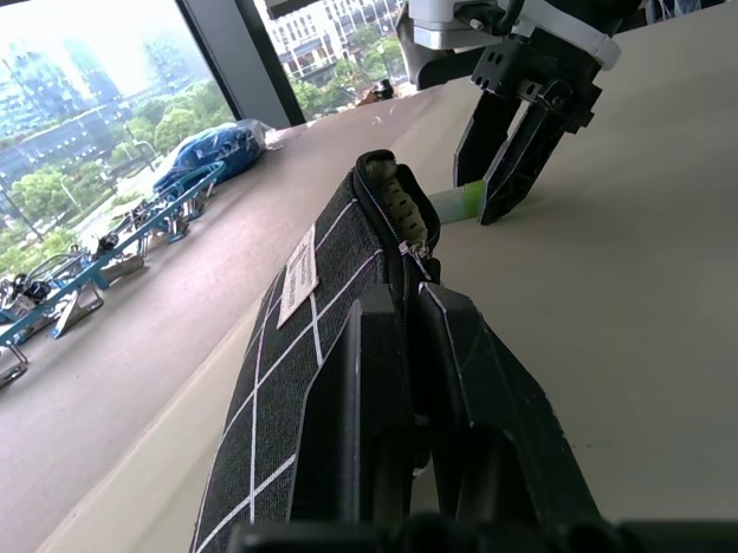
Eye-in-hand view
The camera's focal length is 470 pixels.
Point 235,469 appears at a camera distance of 6 in.
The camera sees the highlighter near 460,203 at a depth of 12 in.
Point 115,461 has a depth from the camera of 10 in.
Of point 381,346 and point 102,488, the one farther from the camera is point 102,488.
